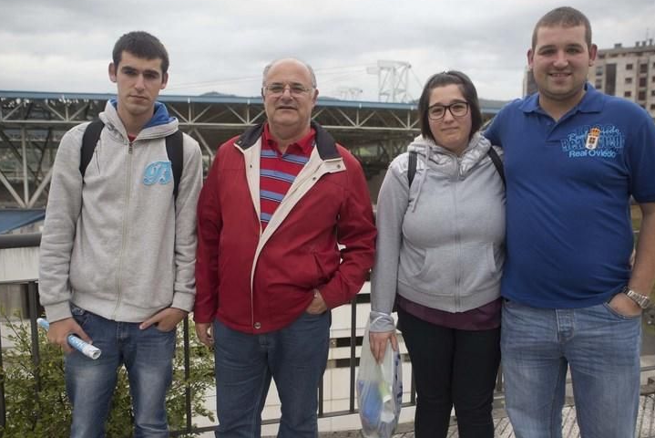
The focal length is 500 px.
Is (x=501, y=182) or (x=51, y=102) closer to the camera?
(x=501, y=182)

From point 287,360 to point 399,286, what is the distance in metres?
0.58

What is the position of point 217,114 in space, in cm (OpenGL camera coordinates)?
(-628, 596, -2843)

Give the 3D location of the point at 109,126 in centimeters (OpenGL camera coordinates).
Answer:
(-87, 37, -200)

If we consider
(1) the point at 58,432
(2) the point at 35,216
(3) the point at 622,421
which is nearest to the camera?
(3) the point at 622,421

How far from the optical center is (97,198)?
1.97 metres

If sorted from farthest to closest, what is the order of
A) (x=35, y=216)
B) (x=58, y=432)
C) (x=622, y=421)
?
(x=35, y=216) → (x=58, y=432) → (x=622, y=421)

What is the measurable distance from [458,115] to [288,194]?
30.2 inches

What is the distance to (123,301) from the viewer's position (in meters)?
1.99

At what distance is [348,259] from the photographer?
2121 millimetres

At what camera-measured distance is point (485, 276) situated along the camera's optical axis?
200 cm

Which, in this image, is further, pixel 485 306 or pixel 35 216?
pixel 35 216

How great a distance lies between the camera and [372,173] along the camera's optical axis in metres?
34.5

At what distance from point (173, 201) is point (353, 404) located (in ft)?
6.13

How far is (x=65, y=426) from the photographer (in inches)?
97.7

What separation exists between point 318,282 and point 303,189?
39 cm

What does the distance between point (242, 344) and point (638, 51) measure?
84.3 meters

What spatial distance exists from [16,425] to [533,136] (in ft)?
8.98

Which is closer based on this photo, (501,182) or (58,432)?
(501,182)

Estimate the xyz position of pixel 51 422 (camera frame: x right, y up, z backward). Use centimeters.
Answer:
(-135, -99, -247)

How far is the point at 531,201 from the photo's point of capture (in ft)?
6.19

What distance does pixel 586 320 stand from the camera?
1880 mm

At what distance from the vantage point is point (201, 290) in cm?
210
